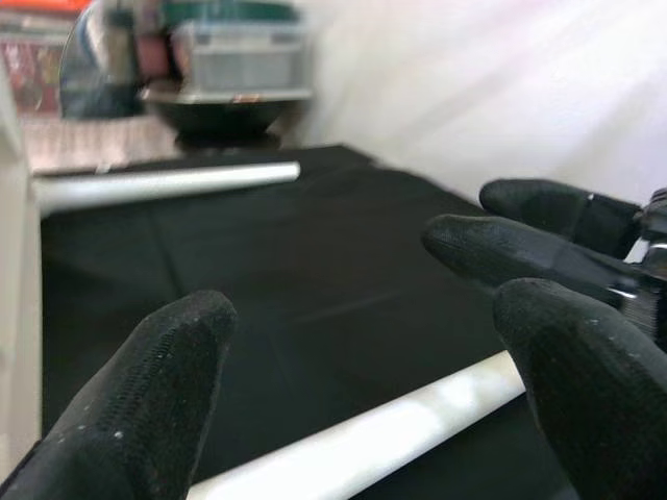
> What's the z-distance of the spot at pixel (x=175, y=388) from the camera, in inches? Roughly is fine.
3 in
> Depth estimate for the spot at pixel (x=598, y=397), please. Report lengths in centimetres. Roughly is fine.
7 cm
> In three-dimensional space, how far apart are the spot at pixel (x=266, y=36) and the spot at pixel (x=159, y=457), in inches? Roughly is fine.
40 in
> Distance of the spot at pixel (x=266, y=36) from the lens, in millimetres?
931 mm
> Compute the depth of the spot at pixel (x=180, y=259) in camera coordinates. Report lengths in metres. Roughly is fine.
0.43 m
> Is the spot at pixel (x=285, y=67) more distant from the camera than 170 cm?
no
